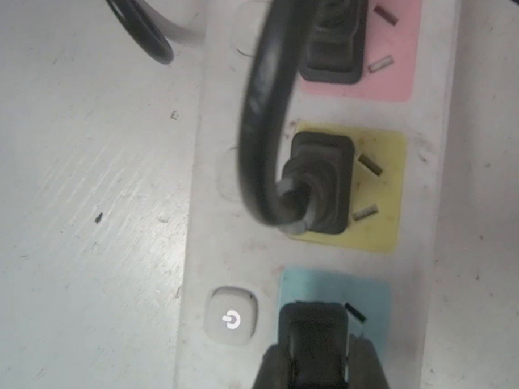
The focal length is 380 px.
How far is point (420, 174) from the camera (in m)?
0.12
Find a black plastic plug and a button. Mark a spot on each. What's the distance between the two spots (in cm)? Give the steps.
Black plastic plug: pixel (322, 153), depth ≈ 11.1 cm
Button: pixel (231, 305), depth ≈ 12.6 cm
Gap across the image ≈ 5.6 cm
Depth gap = 12.6 - 11.1 = 1.5 cm
Straight-line distance = sqrt(gap across the image^2 + depth gap^2) = sqrt(5.6^2 + 1.5^2) = 5.8 cm
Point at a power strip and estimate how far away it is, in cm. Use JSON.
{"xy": [364, 267], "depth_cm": 12.0}
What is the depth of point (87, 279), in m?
0.16
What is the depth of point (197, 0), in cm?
15.5
